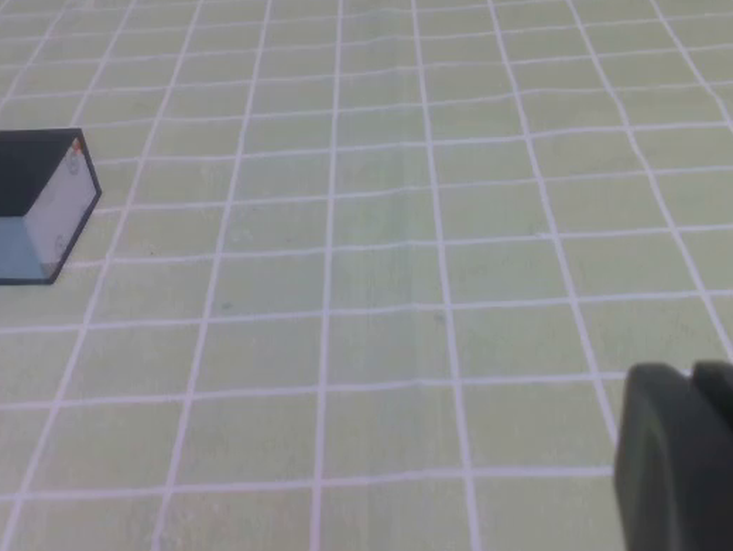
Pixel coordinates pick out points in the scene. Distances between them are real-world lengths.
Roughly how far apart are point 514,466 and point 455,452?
0.019 m

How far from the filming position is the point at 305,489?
0.269 meters

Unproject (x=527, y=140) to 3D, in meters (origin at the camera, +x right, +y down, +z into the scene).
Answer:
(0.076, -0.064, 0.405)

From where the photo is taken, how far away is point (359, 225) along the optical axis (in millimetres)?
368

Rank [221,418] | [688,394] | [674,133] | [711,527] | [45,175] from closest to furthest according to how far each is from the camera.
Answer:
[711,527] → [688,394] → [221,418] → [45,175] → [674,133]

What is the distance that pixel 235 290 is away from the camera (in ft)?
1.126

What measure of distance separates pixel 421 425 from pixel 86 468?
0.111m

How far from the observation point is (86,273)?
358mm

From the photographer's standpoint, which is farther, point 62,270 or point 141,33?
point 141,33

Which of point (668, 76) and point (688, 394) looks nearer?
point (688, 394)

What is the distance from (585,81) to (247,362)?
9.41 inches

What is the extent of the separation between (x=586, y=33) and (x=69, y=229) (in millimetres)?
295

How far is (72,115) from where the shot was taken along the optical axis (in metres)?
0.456

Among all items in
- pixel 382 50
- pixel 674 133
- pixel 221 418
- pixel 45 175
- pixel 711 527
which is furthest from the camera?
pixel 382 50

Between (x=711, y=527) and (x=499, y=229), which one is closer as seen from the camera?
(x=711, y=527)

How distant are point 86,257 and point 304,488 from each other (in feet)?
0.514

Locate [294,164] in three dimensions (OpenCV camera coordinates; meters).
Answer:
(-0.034, -0.053, 0.406)

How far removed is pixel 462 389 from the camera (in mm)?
295

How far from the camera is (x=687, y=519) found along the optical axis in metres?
0.081

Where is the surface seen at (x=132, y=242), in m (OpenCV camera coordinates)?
(-0.101, -0.014, 0.371)

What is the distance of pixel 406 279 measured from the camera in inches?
13.36

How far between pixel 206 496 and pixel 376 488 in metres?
0.053

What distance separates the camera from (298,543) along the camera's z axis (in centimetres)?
25.5
